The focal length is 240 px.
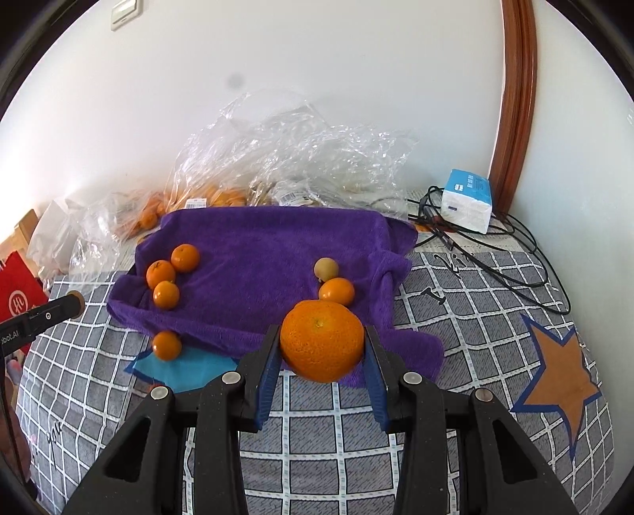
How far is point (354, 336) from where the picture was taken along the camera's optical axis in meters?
0.10

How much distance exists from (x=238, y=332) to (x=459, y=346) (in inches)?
7.99

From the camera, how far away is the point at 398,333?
187 mm

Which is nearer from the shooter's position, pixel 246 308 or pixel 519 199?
pixel 246 308

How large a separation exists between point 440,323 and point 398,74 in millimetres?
420

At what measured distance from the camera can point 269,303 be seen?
0.26m

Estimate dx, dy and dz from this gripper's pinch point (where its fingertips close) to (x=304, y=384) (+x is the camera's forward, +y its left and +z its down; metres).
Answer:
(0.067, 0.016, 0.063)

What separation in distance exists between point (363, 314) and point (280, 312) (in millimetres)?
85

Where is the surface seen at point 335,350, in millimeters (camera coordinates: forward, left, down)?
(97, -6, 33)

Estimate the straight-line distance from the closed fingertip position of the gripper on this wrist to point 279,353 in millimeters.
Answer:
33

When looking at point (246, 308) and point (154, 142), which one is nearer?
point (246, 308)

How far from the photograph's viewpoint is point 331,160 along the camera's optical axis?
14.64 inches

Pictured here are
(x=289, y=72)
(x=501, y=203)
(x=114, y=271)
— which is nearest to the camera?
(x=114, y=271)

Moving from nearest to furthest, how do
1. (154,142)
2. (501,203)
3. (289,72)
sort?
(289,72) < (154,142) < (501,203)

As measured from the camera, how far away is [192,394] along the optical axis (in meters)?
0.07

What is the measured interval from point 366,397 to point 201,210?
350 millimetres

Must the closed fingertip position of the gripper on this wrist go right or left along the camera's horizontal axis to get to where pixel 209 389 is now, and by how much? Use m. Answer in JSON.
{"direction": "left", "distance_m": 0.038}

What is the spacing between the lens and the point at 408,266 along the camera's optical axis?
23.4cm

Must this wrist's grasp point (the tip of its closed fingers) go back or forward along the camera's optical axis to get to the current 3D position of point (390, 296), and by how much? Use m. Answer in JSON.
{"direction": "forward", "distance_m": 0.093}

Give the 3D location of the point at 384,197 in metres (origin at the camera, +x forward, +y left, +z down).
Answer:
(0.391, -0.107, -0.121)

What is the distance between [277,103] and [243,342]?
39.2cm

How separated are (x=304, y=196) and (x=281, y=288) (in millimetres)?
160

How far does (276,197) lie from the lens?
1.178 ft

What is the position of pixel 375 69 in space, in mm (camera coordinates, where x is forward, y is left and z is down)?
(318, -95, -356)

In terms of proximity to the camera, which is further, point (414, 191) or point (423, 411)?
point (414, 191)

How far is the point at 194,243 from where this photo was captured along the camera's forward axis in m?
0.34

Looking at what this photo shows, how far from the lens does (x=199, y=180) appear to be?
1.277 ft
